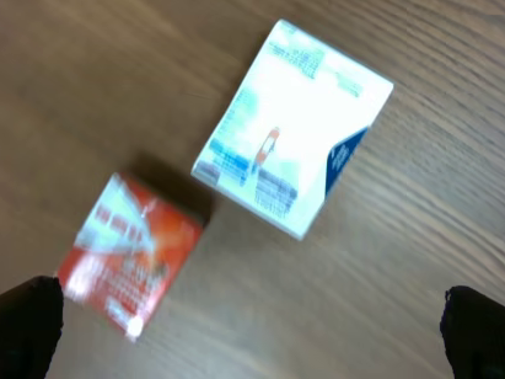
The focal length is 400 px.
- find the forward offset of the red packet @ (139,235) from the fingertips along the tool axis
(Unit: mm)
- 141 millimeters
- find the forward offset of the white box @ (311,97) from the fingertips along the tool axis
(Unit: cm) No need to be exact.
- 16 centimeters
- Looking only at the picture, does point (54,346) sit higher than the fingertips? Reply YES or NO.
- NO
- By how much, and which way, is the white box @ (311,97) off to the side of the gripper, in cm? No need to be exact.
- right by 4 centimeters
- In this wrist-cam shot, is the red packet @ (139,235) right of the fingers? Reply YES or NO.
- NO
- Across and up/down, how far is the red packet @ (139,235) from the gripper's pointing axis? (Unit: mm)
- left by 72 millimeters / down by 88 millimeters
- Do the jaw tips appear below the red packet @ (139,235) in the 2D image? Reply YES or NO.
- YES
